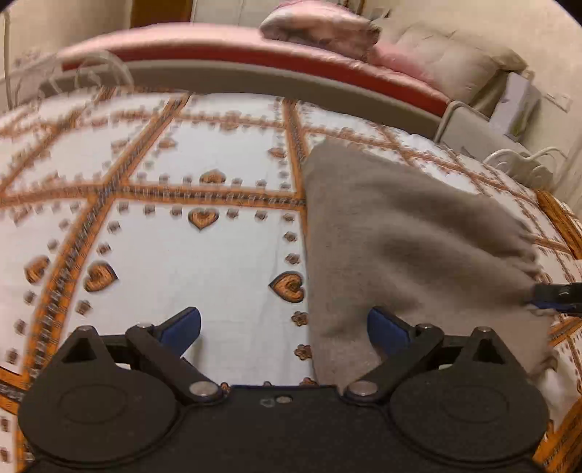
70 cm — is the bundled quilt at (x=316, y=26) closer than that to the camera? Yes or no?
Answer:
No.
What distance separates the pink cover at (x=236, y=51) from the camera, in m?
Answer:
0.840 m or so.
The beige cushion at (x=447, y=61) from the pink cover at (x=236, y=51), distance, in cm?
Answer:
Around 112.4 cm, point to point.
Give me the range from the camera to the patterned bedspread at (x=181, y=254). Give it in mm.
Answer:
I'd estimate 197 mm.
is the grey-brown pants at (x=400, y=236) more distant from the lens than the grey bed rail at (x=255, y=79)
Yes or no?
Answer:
No.
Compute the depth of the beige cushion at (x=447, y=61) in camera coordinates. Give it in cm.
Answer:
101.8 cm, roughly.
